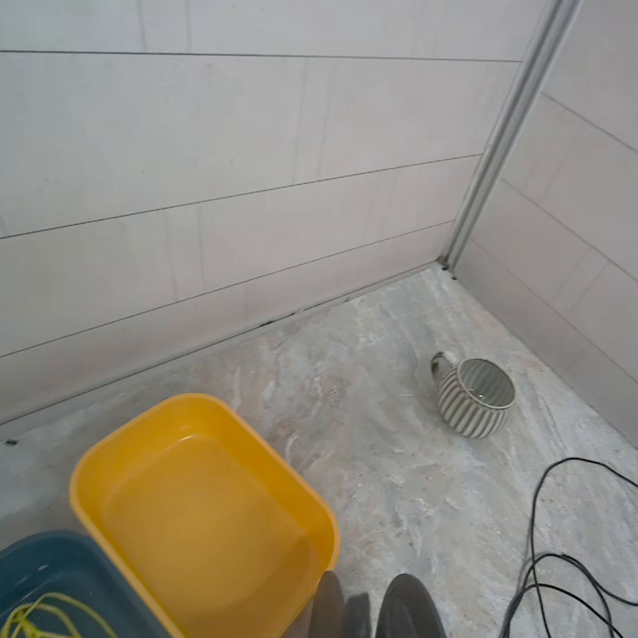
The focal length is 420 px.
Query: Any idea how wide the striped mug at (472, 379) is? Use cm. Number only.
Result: 9.8
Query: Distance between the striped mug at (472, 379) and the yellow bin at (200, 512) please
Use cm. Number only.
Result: 38.8
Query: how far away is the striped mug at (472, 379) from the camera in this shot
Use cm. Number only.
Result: 60.7
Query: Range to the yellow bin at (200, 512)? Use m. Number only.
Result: 0.453
